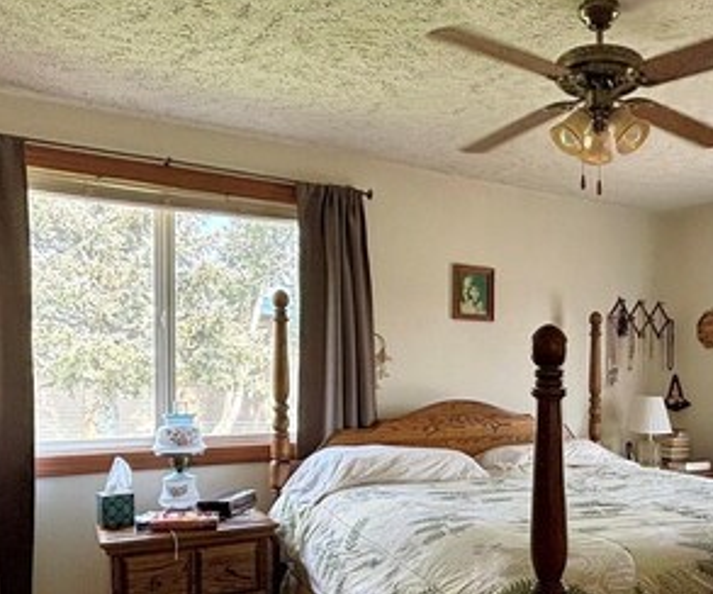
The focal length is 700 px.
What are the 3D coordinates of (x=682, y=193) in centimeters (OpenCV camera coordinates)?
(220, -68, 460)

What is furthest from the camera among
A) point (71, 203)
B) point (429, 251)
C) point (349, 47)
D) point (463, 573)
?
point (429, 251)

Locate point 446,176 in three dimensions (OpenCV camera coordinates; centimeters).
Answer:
(58, -70, 437)

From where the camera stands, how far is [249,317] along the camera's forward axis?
383cm

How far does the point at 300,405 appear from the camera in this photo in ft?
12.1

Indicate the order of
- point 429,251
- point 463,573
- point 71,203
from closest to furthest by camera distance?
point 463,573 → point 71,203 → point 429,251

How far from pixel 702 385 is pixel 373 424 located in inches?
101

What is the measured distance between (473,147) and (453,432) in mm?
1736

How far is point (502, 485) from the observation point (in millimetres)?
3200

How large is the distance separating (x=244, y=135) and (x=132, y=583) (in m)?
2.24

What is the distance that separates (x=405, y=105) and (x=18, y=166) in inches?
66.6

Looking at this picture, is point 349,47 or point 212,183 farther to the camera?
point 212,183

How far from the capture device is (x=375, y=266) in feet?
13.4

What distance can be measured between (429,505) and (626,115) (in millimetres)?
1587

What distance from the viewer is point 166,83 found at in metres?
3.27

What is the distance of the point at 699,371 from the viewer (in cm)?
478

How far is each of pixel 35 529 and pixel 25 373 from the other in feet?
2.25

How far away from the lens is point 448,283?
4.31 metres

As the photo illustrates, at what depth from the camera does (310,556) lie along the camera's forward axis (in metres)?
2.86

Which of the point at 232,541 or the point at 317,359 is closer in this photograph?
the point at 232,541

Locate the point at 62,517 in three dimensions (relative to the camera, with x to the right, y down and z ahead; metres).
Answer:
(-1.31, 1.02, 3.29)

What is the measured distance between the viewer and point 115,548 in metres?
2.77

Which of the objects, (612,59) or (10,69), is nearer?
(612,59)
